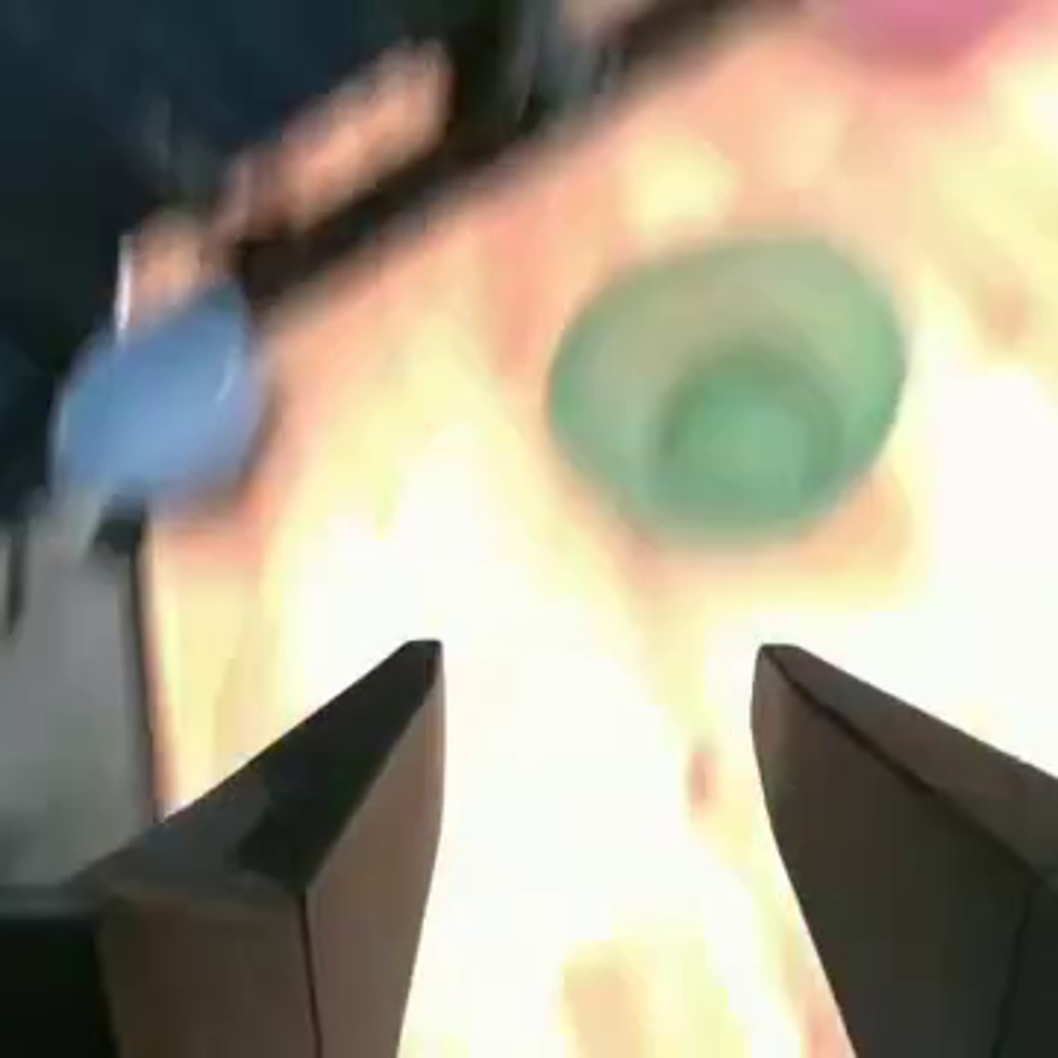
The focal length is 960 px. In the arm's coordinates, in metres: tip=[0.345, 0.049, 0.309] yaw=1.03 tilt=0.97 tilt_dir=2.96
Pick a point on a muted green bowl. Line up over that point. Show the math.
Muted green bowl: pixel (730, 383)
Going straight down, the gripper lands at: (931, 963)
Offset right in the image ~ -0.042 m
Offset up in the image ~ 0.279 m
Image right, in the arm's axes = (cos(yaw), sin(yaw)) = (cos(1.03), sin(1.03)) = (0.515, 0.857)
Image up, in the arm's axes = (-sin(yaw), cos(yaw)) = (-0.857, 0.515)
Move = offset right * image right + offset up * image up = -0.042 * (0.515, 0.857) + 0.279 * (-0.857, 0.515) = (-0.261, 0.108) m
Target = tip + move = (0.345, 0.049) + (-0.261, 0.108) = (0.084, 0.157) m
Length of the move = sqrt((-0.261)**2 + 0.108**2) = 0.282 m
Already lined up (within 0.02 m)? 0.282 >= 0.02, so no
